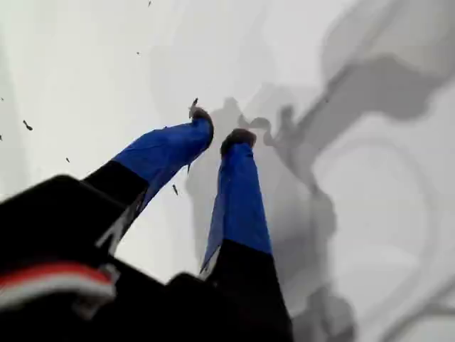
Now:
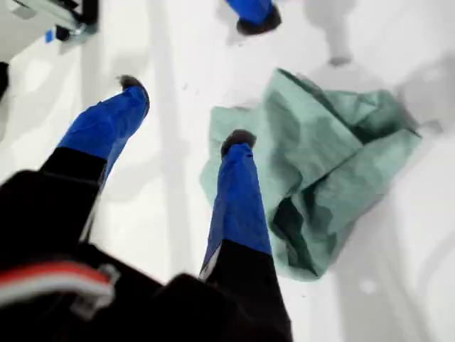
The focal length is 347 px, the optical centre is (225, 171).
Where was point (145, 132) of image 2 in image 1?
out of view
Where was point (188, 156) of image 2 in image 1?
out of view
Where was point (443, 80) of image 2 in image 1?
out of view
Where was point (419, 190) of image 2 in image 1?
out of view
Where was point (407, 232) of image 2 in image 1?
out of view
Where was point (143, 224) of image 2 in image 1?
out of view
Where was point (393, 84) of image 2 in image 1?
out of view
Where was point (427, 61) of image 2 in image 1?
out of view
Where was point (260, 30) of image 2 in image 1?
out of view
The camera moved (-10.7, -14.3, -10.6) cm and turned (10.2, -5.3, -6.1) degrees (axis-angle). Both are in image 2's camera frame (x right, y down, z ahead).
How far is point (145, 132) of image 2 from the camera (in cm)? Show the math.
Same point in image 1: out of view, so can't triangulate
Depth by eye ≈ 43.9 cm
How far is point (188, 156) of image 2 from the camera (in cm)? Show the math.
Same point in image 1: out of view, so can't triangulate
Depth by eye ≈ 39.5 cm
